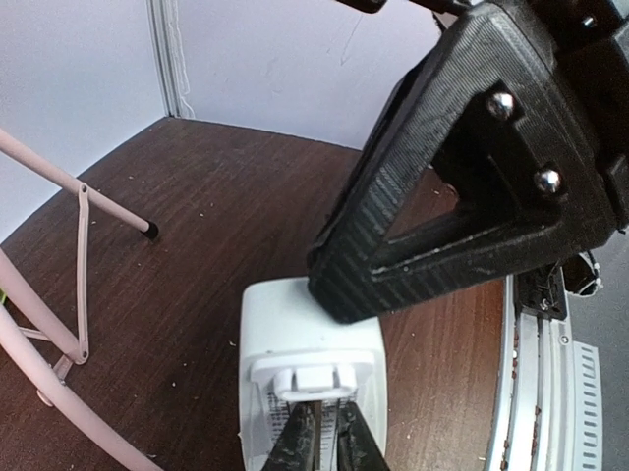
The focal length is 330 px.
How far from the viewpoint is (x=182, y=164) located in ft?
1.66

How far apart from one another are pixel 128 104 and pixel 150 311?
1.667 ft

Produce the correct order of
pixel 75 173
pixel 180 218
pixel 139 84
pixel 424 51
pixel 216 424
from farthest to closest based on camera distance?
pixel 139 84, pixel 75 173, pixel 424 51, pixel 180 218, pixel 216 424

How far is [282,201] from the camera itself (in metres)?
0.44

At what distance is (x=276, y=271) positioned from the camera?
0.35 meters

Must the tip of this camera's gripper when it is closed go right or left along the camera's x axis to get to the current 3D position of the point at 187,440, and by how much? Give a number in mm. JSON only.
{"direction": "left", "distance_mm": 111}

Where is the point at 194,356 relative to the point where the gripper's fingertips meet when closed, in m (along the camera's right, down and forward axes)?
(-0.119, 0.049, 0.185)

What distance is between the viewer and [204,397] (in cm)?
25.0

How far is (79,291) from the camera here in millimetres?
227

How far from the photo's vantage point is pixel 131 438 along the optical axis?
8.50 inches

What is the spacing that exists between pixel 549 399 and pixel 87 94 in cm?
82.5

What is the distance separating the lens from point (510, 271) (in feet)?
0.24

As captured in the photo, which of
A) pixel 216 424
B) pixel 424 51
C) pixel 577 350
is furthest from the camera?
pixel 424 51

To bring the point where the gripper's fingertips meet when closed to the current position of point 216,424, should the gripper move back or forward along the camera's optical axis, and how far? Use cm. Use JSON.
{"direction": "forward", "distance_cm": 14.2}

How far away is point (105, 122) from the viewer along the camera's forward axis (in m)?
0.54

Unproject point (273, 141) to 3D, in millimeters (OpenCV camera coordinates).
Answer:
(-86, -183, 559)

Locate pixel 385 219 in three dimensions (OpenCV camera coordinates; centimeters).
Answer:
(1.4, -0.6, 7.3)

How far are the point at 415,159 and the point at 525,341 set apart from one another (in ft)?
1.05

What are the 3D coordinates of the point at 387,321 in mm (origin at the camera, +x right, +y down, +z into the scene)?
(63, 74, 313)

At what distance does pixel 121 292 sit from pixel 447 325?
0.35 metres

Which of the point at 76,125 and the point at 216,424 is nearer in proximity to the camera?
the point at 216,424

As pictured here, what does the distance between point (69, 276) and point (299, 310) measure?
0.40 metres

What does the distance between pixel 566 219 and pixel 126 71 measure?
0.75 meters

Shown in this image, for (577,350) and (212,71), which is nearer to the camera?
(577,350)

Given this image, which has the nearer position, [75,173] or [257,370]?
[257,370]

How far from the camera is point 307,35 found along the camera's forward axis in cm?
50.3

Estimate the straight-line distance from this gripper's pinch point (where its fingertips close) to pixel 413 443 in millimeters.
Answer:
187
